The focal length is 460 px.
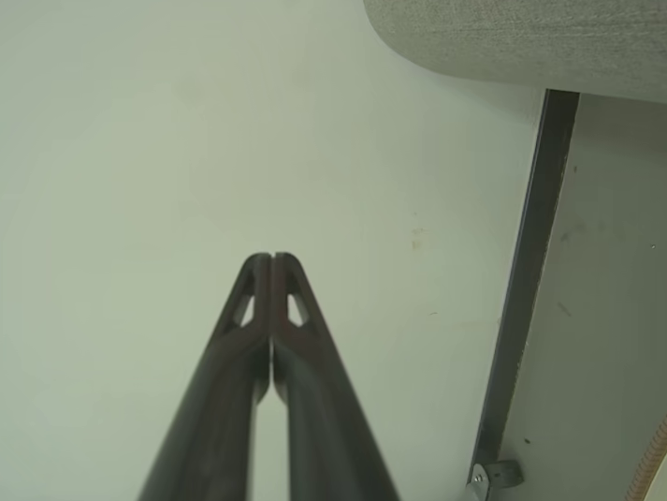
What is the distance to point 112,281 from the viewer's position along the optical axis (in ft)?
1.95

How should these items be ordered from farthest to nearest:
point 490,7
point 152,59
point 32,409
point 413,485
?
point 413,485 → point 32,409 → point 152,59 → point 490,7

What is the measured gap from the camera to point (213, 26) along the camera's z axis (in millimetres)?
495

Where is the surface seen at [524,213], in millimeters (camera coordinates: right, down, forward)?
(280, -55, 695)

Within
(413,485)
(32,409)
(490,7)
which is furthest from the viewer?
(413,485)

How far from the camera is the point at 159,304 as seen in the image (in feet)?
2.05

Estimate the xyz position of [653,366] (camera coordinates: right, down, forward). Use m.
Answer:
(0.387, 0.141, 0.573)

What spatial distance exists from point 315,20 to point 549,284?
0.52 m

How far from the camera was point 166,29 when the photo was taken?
1.589 feet

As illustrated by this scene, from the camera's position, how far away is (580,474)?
70.3 centimetres

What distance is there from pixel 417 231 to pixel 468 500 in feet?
1.88

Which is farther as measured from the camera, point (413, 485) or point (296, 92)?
point (413, 485)

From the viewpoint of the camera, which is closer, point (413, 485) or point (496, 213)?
point (496, 213)

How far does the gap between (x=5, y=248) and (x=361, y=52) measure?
507 mm

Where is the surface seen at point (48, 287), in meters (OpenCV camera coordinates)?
(-0.383, 0.049, 0.575)

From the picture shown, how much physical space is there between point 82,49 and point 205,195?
8.33 inches

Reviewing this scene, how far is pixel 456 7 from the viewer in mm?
278

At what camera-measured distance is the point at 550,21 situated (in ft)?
0.70

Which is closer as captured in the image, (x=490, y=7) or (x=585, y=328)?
(x=490, y=7)

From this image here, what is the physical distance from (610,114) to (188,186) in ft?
1.78

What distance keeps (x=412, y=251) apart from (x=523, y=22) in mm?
465

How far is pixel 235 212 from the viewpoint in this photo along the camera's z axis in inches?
23.35

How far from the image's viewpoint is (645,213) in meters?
0.57
